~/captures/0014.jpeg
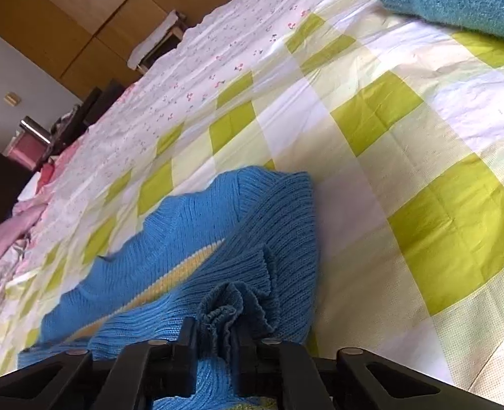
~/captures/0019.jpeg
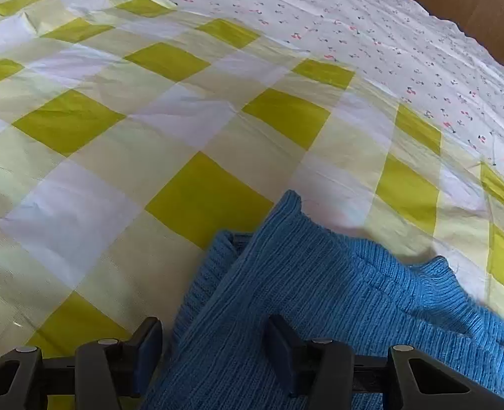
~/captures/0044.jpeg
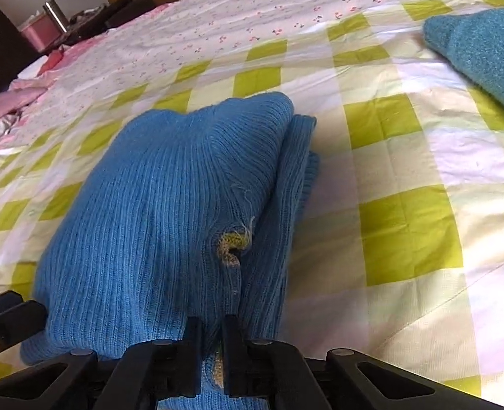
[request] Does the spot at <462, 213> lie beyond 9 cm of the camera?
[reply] Yes
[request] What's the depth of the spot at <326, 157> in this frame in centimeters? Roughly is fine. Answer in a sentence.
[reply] I'd estimate 27 cm.
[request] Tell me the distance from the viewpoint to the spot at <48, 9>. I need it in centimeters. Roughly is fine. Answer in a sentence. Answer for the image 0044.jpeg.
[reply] The spot at <48, 9> sits about 133 cm away.
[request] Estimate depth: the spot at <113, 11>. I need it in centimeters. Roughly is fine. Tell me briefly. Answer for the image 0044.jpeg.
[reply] About 150 cm.
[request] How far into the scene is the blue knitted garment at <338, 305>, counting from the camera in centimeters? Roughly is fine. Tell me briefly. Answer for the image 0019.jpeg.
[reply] Approximately 16 cm.
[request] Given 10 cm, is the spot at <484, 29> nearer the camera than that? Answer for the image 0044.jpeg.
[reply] No
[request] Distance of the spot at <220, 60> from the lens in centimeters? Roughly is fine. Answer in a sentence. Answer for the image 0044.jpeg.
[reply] The depth is 49 cm.
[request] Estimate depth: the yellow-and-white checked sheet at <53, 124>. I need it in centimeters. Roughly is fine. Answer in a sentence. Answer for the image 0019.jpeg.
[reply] I'd say 21 cm.
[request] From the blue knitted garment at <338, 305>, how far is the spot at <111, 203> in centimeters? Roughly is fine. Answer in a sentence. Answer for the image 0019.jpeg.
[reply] That's roughly 12 cm.
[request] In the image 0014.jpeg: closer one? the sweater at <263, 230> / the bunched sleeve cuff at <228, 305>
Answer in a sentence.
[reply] It's the bunched sleeve cuff.
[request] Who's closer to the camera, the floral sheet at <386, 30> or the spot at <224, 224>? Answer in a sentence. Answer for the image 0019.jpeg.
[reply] The spot at <224, 224> sits closer.
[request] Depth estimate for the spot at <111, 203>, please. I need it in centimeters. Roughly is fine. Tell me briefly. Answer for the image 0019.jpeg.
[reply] 18 cm or so.
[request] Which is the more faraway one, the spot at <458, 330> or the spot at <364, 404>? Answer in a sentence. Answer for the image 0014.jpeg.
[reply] The spot at <458, 330> is the more distant one.
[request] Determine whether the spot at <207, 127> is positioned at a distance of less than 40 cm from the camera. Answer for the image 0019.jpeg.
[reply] Yes
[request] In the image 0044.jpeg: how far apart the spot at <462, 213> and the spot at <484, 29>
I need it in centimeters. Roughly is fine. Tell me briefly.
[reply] Roughly 15 cm in a straight line.
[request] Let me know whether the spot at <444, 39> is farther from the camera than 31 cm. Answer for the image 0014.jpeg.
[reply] No
